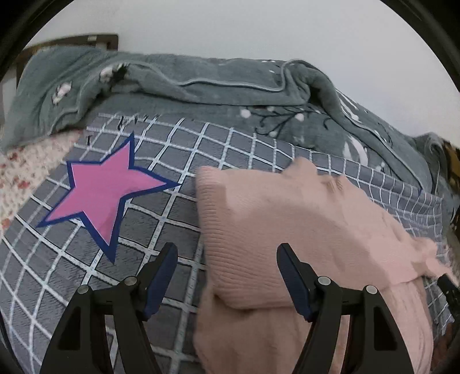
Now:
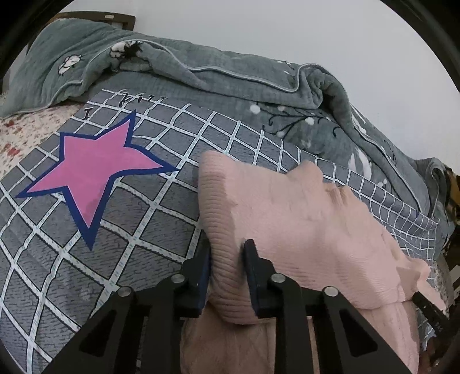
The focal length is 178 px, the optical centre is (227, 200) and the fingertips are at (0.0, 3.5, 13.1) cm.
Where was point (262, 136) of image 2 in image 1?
[255, 140]
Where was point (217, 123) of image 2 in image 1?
[210, 134]
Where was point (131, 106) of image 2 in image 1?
[129, 129]
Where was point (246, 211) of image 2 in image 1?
[244, 214]
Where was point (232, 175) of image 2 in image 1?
[225, 183]
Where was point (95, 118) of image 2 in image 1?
[96, 144]
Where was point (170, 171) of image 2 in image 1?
[173, 186]
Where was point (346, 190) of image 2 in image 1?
[342, 179]
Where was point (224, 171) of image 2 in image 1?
[219, 182]
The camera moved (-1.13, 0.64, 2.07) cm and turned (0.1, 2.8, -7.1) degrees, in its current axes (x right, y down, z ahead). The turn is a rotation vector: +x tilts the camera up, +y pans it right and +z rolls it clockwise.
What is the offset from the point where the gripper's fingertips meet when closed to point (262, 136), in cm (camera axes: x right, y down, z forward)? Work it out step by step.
Same point in image 1: (255, 140)
Lens distortion: small
With the camera's turn undone = (255, 140) rotated by (-0.1, -2.8, 7.1) degrees = (253, 144)
Disparity in x = 253 - 262 = -9 px, too small to triangulate
Estimated depth: about 27.6 cm
Right of the camera: about 5.9 cm
Down from the camera: about -10.4 cm
Offset = (right, down, depth) - fingertips = (5.9, -10.4, 27.6) - (0.0, 3.5, 13.1) = (5.9, -13.9, 14.5) cm
If I closed now, would that point be between the fingertips? no
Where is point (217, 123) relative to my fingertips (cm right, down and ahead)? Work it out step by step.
Same point in image 1: (210, 134)
Lens distortion: small
With the camera's turn undone = (210, 134) rotated by (-0.1, -2.8, 7.1) degrees = (210, 132)
Disparity in y = 132 - 123 = 9 px, too small to triangulate
Estimated depth: about 24.7 cm
Right of the camera: about -1.4 cm
Down from the camera: about -11.3 cm
Offset = (right, down, depth) - fingertips = (-1.4, -11.3, 24.7) - (0.0, 3.5, 13.1) = (-1.4, -14.8, 11.6) cm
If I closed now, would that point be between the fingertips? no
